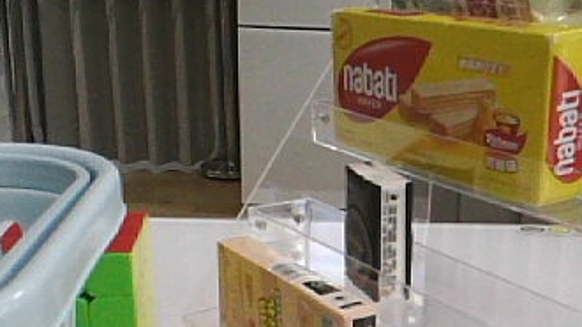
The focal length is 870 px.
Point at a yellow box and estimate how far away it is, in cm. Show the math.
Position in the image: (478, 103)
Opposite edges: (454, 183), (468, 18)
Span in the image = sqrt((468 - 454)^2 + (183 - 18)^2) = 166 px
Physical span: about 9.3 cm
Depth = focal length * physical span / span in the image = 870 * 9.3 / 166 = 48.7 cm
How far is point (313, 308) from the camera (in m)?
0.494
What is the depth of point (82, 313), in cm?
55.5
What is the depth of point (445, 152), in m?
0.512
